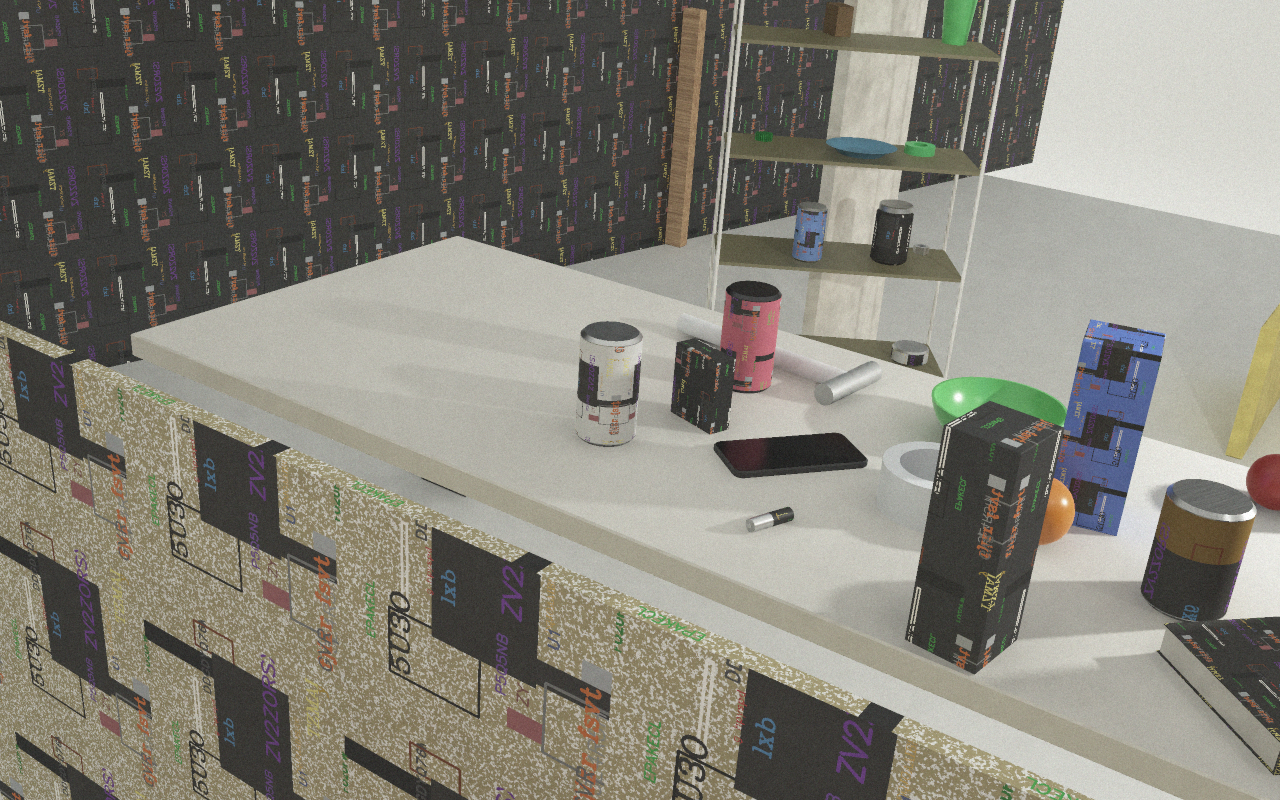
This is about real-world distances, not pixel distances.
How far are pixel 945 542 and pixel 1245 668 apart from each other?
26.1cm

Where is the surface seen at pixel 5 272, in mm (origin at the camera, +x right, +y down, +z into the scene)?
(-1471, -296, 2989)

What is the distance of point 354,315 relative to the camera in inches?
66.34

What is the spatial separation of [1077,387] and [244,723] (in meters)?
0.86

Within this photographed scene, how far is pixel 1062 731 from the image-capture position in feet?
3.31

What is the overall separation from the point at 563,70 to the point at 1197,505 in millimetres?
3119

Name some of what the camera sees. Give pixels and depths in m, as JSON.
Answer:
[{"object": "battery", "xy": [769, 519], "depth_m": 1.237}]

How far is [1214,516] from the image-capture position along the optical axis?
109.7cm

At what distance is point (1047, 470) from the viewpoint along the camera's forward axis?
101.8 centimetres

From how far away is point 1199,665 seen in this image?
1.04 m

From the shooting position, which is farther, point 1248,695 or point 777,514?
point 777,514

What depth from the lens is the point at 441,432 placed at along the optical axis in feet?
4.55

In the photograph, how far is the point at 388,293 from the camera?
177.0 centimetres

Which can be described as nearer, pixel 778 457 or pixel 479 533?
pixel 479 533

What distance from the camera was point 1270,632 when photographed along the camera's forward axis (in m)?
1.08

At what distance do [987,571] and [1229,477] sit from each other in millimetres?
557

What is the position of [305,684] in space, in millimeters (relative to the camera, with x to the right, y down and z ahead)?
(-301, 256, 1160)

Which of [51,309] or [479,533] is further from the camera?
[51,309]
